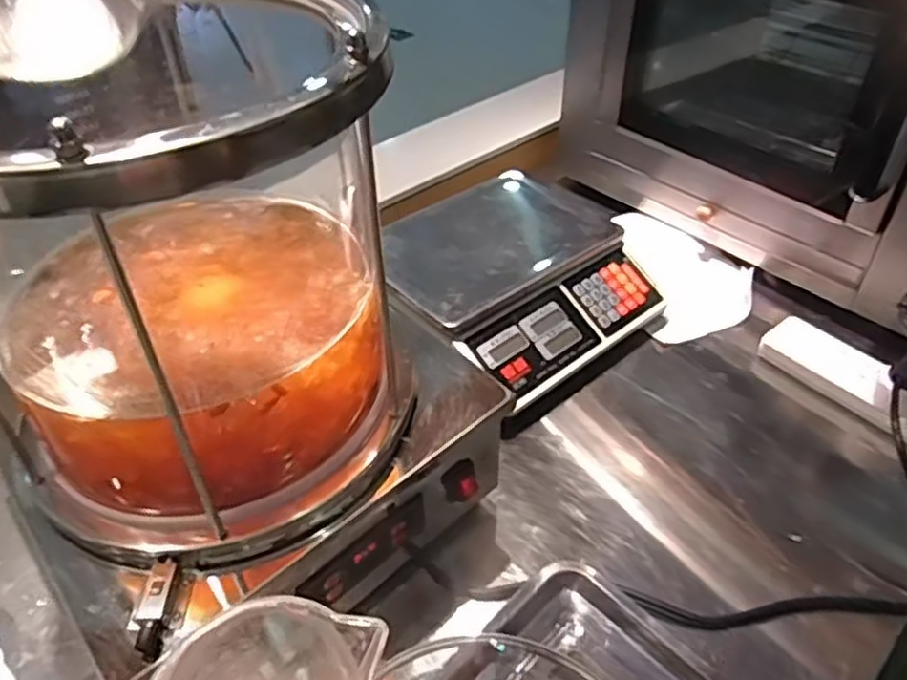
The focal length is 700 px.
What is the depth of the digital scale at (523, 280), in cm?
95.9
